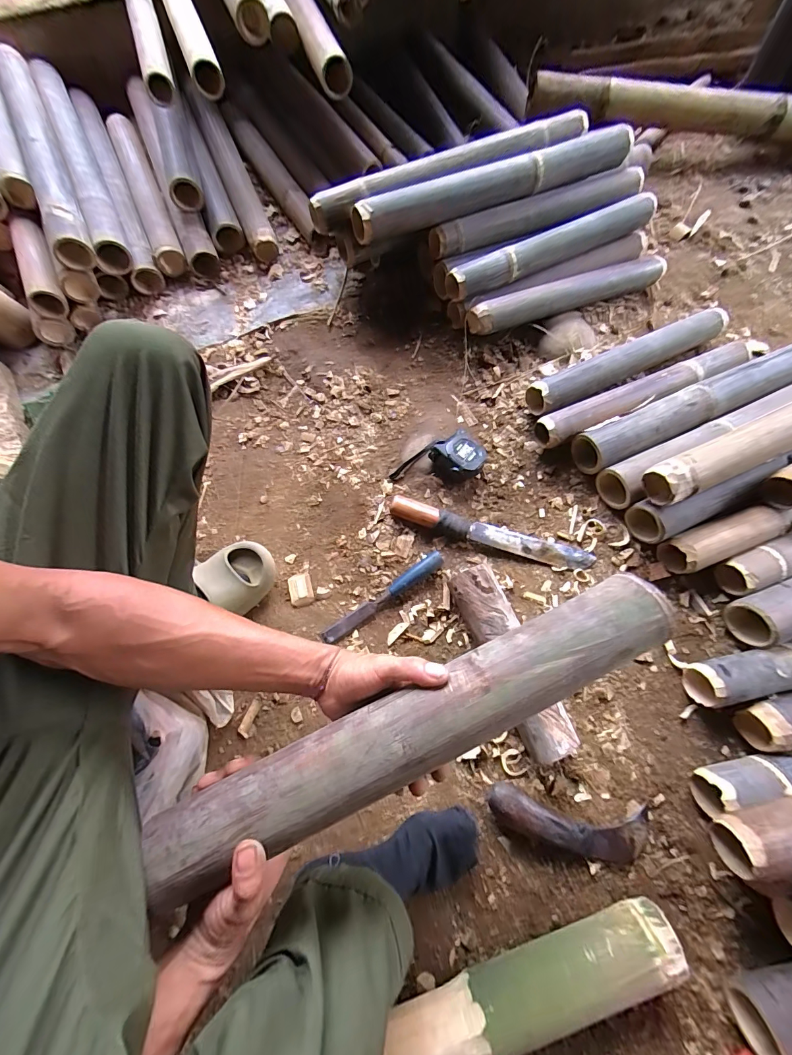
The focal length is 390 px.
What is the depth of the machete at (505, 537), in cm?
65.3
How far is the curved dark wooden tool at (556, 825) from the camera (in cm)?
51.1
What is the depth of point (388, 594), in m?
0.609
